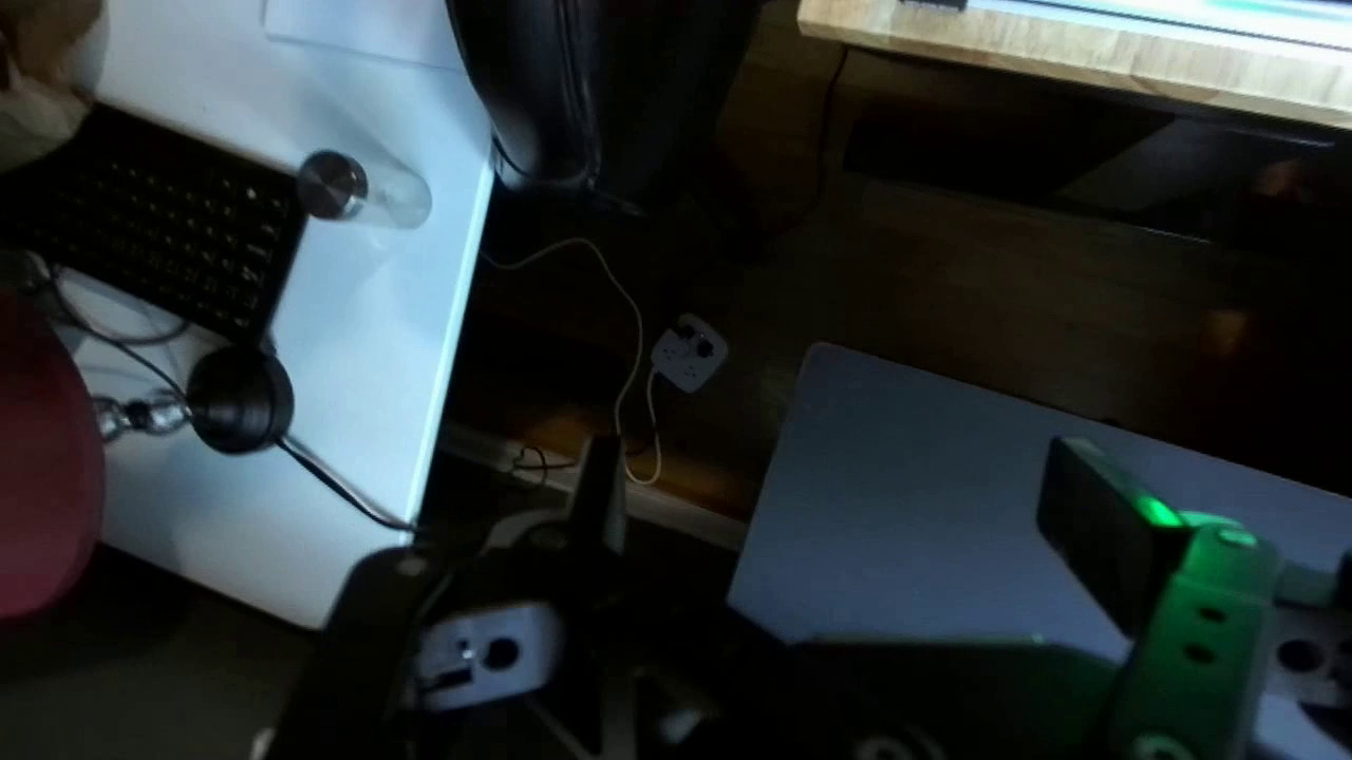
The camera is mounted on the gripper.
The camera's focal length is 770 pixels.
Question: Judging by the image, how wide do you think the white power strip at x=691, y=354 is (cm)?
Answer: 10.5cm

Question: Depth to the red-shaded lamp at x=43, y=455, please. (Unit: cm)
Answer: 39.2cm

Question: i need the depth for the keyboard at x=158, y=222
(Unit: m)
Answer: 0.568m

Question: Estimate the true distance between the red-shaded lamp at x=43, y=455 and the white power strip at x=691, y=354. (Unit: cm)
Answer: 90.4cm

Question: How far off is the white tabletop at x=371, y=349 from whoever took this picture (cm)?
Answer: 56.3cm

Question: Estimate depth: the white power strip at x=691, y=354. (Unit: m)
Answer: 1.227m

